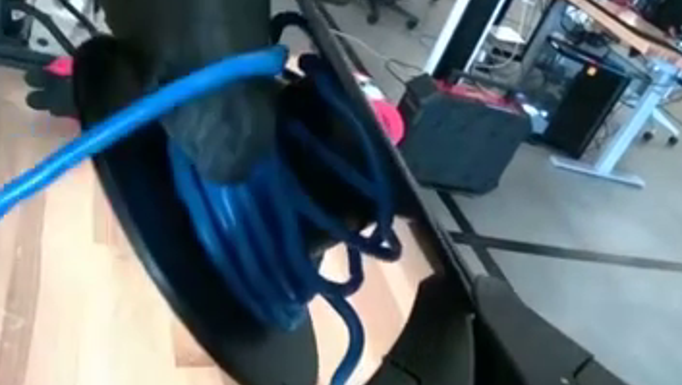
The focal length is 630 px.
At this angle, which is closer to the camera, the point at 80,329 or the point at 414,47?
the point at 80,329

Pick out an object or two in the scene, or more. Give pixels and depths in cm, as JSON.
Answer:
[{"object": "black disc", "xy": [236, 295], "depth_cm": 12.5}]

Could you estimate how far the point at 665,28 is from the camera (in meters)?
3.343

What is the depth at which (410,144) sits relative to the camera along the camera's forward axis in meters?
2.211

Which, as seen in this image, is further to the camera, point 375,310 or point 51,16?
point 51,16

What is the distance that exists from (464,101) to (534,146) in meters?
1.202

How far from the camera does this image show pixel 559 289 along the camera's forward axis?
2150 mm

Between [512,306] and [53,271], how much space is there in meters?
0.363

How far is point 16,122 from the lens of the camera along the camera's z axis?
497 millimetres

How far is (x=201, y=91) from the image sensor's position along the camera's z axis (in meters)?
0.111

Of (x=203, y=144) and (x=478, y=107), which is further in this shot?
(x=478, y=107)

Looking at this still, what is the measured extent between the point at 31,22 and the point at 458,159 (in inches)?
75.54

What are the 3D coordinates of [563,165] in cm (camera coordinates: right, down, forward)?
(116.4, -14.2, 314.0)

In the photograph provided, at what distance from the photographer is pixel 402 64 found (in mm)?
3416

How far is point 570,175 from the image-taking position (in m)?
3.080

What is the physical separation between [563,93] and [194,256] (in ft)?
10.830

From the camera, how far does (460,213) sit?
2.326m

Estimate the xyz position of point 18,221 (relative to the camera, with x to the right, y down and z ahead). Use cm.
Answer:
(-20.3, 1.9, 41.5)
